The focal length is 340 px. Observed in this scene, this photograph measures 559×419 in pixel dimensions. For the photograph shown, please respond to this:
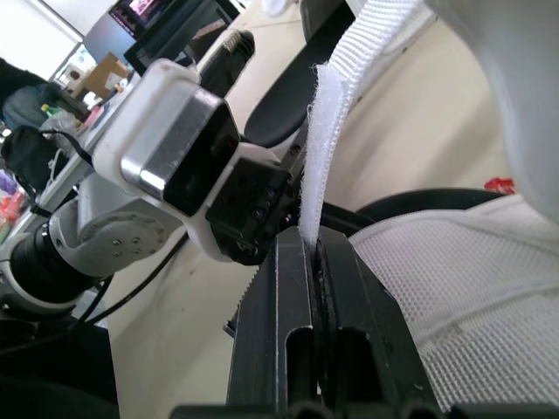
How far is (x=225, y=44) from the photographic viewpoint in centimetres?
14.0

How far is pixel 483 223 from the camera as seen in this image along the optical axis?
4.22 inches

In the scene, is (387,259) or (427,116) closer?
(387,259)

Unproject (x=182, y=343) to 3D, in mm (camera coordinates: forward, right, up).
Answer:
(234, -68, -90)

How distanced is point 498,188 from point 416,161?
0.046 m

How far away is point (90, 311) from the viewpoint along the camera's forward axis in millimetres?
305

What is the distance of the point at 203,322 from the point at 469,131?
0.646 feet

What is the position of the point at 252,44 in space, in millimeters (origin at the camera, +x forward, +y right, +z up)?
(148, -12, 74)

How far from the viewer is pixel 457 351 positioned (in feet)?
0.269

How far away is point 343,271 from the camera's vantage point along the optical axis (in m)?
0.073

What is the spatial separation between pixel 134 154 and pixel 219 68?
2.07 inches

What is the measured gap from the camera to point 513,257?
0.096 metres

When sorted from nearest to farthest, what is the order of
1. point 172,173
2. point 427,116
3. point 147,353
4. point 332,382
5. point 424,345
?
point 332,382, point 424,345, point 172,173, point 427,116, point 147,353

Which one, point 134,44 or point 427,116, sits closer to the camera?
point 427,116

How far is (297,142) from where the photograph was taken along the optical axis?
0.172 metres

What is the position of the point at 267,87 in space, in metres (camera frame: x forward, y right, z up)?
(0.352, -0.014, 0.130)

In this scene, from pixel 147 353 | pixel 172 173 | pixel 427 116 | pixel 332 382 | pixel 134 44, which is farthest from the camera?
pixel 134 44

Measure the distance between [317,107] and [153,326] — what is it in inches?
9.79

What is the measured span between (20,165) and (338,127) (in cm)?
138.7

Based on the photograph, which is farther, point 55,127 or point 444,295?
point 55,127

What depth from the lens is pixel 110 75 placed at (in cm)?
139.6

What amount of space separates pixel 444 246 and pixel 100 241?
0.190 m

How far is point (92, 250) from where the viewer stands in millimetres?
212
